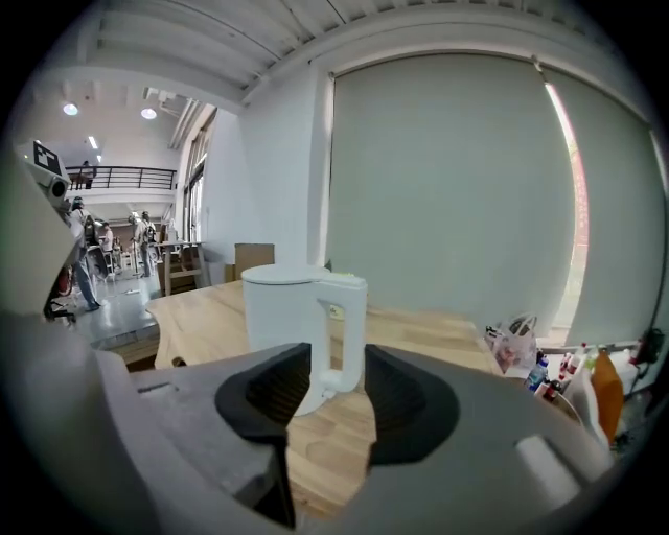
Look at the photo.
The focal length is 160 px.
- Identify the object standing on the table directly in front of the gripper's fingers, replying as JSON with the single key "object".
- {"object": "white electric kettle"}
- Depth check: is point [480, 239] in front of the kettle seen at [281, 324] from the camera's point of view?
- no
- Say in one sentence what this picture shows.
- A gripper with black fingers is positioned in front of a white electric kettle on a wooden table in a large, bright indoor space.
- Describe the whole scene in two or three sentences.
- A wide-angle view looks past a grey gripper with black fingers at a white kettle on a light wooden table. Behind the table are a white wall and large windows covered by pale grey-green blinds, with a plastic bag, bottles and other clutter at the right. On the left, the room opens into a workspace with figures and equipment on the floor and a railed balcony above.
